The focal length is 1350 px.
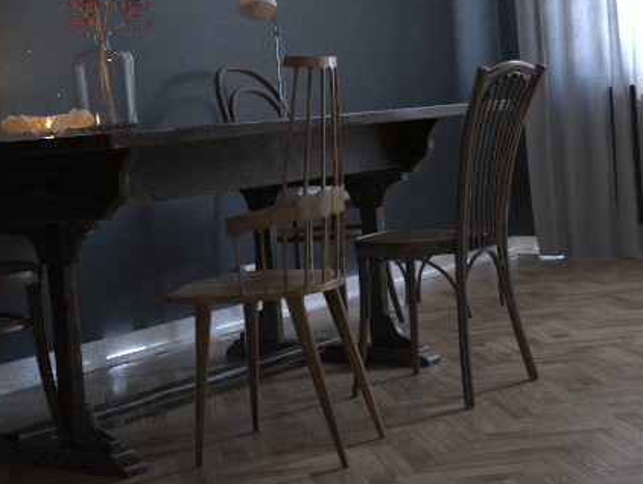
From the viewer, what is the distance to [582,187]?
237 inches

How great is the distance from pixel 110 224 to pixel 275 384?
0.89 meters

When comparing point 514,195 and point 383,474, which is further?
point 514,195

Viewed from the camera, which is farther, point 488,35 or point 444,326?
point 488,35

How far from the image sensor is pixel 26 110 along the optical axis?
397cm

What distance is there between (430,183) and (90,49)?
2.07 m

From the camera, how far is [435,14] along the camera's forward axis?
5876mm

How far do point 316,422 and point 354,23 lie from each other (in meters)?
2.52

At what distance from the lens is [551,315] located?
4.52m

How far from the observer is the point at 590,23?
586 centimetres

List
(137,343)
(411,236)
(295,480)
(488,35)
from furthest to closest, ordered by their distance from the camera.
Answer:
(488,35), (137,343), (411,236), (295,480)

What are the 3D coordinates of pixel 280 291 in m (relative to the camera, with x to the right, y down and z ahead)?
(-0.08, 0.10, 2.76)

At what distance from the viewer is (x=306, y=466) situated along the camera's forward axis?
9.28 ft

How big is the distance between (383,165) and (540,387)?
2.44 ft

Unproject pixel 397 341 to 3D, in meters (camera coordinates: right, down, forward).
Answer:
(0.21, 0.28, 3.86)

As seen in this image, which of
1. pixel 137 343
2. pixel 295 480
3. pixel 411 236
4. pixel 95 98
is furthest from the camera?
pixel 137 343

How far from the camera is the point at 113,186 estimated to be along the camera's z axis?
109 inches

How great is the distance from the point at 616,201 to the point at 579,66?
0.61 meters

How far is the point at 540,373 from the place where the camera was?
360 cm

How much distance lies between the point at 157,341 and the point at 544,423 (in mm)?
1695

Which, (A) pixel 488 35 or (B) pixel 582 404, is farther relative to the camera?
(A) pixel 488 35

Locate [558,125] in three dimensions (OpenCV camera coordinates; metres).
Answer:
(1.06, -0.52, 6.07)

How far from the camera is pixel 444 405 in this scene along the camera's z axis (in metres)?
3.31
